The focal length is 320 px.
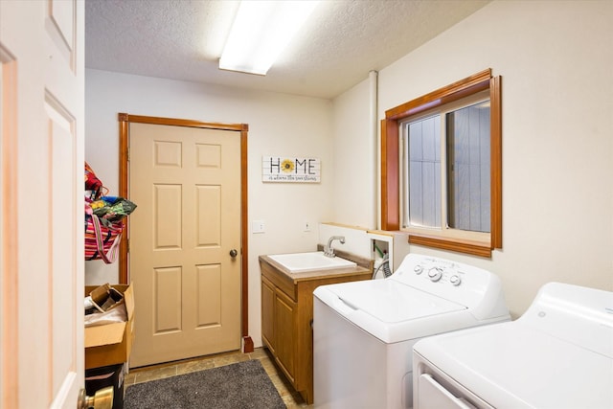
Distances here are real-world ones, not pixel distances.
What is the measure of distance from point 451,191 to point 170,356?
2602 millimetres

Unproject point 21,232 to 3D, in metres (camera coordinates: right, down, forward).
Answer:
(-0.38, 0.04, 0.43)

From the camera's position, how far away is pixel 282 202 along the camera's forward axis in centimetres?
312

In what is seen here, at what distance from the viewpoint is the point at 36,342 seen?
1.60 feet

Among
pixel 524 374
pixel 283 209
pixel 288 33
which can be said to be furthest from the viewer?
pixel 283 209

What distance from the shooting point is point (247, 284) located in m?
2.96

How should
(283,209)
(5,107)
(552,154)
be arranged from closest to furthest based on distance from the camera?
(5,107) → (552,154) → (283,209)

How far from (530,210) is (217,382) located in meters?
2.36

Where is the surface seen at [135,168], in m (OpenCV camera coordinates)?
(-1.40, -0.30, 2.64)

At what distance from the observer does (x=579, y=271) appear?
4.39 ft

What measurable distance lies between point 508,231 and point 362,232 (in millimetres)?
1087

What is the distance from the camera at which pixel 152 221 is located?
269 centimetres

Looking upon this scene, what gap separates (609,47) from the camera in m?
1.24

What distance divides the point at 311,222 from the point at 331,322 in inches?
64.0

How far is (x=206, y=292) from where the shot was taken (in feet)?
9.37

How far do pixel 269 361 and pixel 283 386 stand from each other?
39 cm

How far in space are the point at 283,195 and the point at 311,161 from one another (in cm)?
46

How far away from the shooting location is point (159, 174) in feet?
8.88

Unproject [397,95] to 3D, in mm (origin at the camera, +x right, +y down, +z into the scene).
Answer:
(679, -810, 2391)

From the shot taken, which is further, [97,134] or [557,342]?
[97,134]

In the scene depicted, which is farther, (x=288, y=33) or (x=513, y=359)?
(x=288, y=33)

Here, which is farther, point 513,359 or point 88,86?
point 88,86

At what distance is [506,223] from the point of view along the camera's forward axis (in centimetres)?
164
